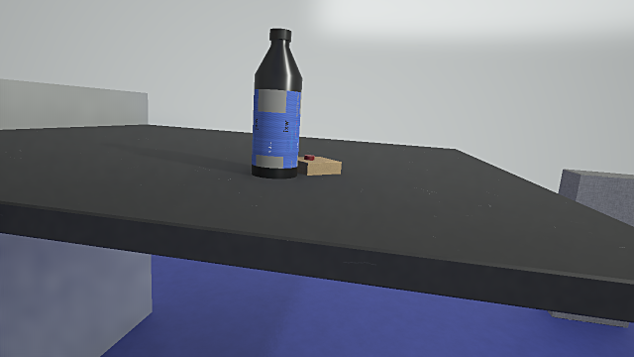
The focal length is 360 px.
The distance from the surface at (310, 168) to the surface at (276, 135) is 82 mm.
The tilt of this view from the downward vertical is 79 degrees.
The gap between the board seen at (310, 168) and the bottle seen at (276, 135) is 12 mm.
